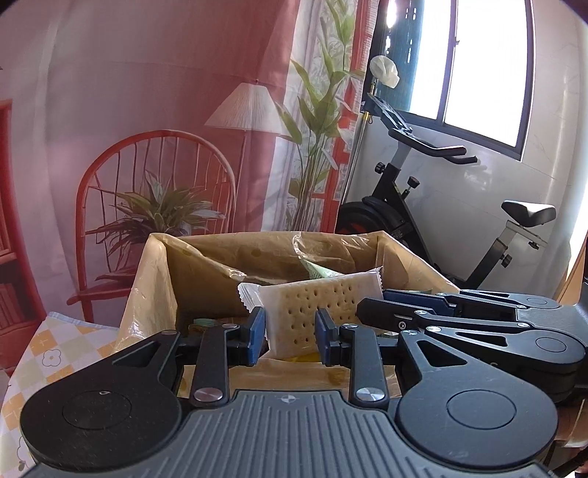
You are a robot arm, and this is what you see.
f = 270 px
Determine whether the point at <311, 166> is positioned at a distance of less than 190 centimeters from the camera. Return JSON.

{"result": true}

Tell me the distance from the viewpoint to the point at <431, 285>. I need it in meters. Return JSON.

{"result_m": 0.276}

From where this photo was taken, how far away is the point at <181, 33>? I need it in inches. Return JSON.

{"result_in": 15.7}

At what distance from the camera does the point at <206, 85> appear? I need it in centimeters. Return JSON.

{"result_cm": 50.2}

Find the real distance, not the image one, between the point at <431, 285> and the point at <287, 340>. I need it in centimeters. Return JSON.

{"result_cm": 20.4}

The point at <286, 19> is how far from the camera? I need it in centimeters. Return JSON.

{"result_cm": 53.4}

